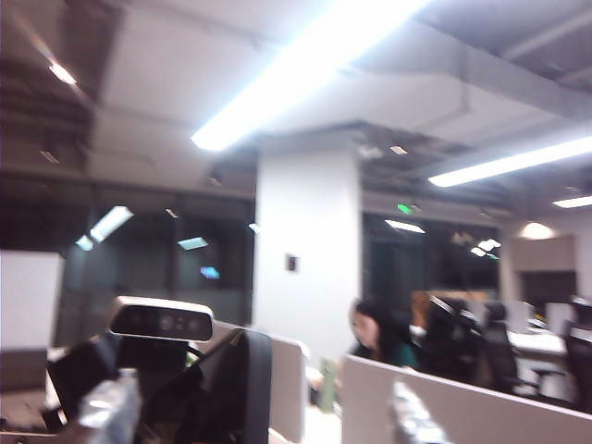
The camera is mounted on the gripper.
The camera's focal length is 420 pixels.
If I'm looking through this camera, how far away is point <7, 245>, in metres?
Estimated at 4.17 metres.
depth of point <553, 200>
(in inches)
The camera is 227 inches from point <553, 200>.
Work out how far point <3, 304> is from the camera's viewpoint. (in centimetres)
Estimated at 304 centimetres.
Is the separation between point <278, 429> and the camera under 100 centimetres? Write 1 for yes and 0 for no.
0
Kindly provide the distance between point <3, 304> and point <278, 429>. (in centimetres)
Looks like 260 centimetres.
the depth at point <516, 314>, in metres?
The depth is 3.83 metres.
